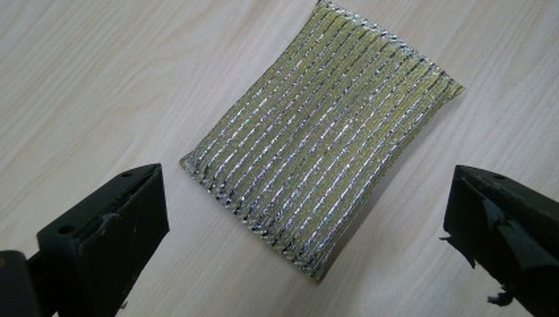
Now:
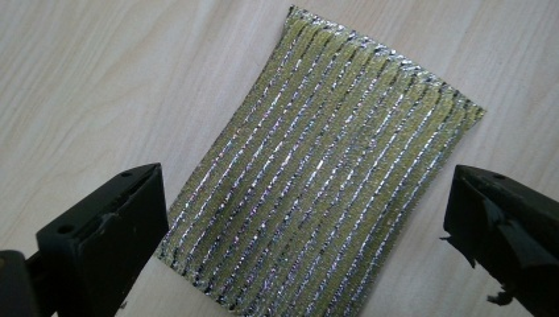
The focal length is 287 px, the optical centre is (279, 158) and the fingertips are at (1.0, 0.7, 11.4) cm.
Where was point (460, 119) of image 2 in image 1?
[443, 89]
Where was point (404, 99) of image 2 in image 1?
[399, 68]
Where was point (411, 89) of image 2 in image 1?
[406, 62]
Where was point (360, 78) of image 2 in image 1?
[367, 50]
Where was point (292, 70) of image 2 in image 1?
[315, 41]
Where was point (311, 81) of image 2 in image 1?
[329, 50]
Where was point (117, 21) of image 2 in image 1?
out of view
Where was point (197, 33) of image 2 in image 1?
[243, 13]
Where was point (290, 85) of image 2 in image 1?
[313, 52]
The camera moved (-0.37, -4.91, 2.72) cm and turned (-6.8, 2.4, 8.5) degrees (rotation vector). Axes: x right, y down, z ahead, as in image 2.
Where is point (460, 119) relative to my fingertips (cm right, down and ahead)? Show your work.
In image 1: (443, 89)
Lens distortion: small
Corrected for the turn = (443, 89) rotated by (6.8, -2.4, -8.5) degrees = (419, 30)
Shift in y = 30 − 119 = -89 px
Pixels from centre = 30 − 158 = -128 px
Depth = (focal length × move down − pixels from centre × move ahead) ÷ shift = (287 × (-4.91) − (-128) × 2.72) ÷ (-89) = (-1409.17 − (-348.16)) ÷ (-89) = -1061.01 ÷ (-89) = 11.9 cm
Right of the camera = (x − centre x) × depth ÷ focal length = (460 − 279) × 11.9 ÷ 287 = 7.5 cm
Down from the camera = (y − centre y) × depth ÷ focal length = (119 − 158) × 11.9 ÷ 287 = -1.6 cm
From the fingertips = (right, down, depth) − fingertips = (7.5, -1.6, 11.9) − (1.0, 0.7, 11.4) = (6.5, -2.3, 0.5) cm
If I closed now, would that point be between the fingertips? no
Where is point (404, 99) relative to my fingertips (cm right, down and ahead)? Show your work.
In image 1: (399, 68)
Lens distortion: small
Corrected for the turn = (399, 68) rotated by (6.8, -2.4, -8.5) degrees = (373, 14)
Shift in y = 14 − 99 = -85 px
Pixels from centre = 14 − 158 = -144 px
Depth = (focal length × move down − pixels from centre × move ahead) ÷ shift = (287 × (-4.91) − (-144) × 2.72) ÷ (-85) = (-1409.17 − (-391.68)) ÷ (-85) = -1017.49 ÷ (-85) = 12.0 cm
Right of the camera = (x − centre x) × depth ÷ focal length = (404 − 279) × 12.0 ÷ 287 = 5.2 cm
Down from the camera = (y − centre y) × depth ÷ focal length = (99 − 158) × 12.0 ÷ 287 = -2.5 cm
From the fingertips = (right, down, depth) − fingertips = (5.2, -2.5, 12.0) − (1.0, 0.7, 11.4) = (4.2, -3.2, 0.6) cm
If I closed now, would that point be between the fingertips? no
